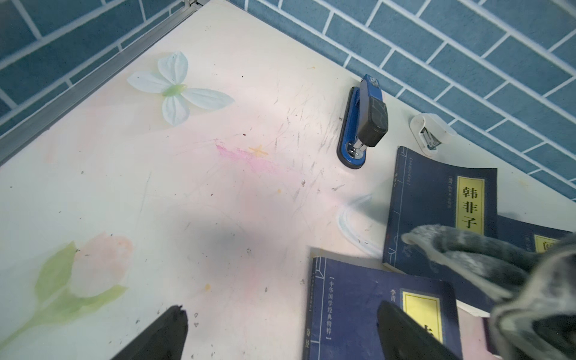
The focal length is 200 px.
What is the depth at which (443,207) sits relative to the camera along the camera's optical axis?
0.268 metres

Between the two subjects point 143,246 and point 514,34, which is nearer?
point 143,246

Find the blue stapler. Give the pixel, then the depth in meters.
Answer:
(364, 121), 0.238 meters

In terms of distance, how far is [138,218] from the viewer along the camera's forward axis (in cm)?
18.2

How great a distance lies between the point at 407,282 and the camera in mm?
197

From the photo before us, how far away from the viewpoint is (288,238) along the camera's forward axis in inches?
8.32

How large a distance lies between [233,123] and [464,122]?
45.4 cm

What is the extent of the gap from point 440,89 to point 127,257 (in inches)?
20.61

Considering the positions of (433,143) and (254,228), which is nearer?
(254,228)

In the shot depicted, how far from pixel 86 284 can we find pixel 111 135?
0.133 m

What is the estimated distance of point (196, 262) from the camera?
0.180 metres

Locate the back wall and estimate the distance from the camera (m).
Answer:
(467, 62), 0.332 m

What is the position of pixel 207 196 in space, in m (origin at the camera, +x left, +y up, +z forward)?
(0.076, -0.004, 0.207)

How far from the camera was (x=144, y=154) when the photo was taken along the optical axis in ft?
0.679

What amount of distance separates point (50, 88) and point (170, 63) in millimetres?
143

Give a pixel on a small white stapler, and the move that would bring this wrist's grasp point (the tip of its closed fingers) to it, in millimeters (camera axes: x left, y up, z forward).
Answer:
[430, 130], offset (-235, 141, 224)

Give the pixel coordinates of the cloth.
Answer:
(452,246)

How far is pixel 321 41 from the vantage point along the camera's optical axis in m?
0.385

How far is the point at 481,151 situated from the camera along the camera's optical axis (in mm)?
384

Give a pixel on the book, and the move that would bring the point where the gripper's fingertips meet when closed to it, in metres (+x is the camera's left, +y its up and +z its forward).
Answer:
(436,206), offset (-0.207, 0.033, 0.172)

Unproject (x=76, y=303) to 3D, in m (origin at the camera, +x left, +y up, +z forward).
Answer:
(0.151, -0.076, 0.148)

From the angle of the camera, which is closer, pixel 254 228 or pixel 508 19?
pixel 254 228
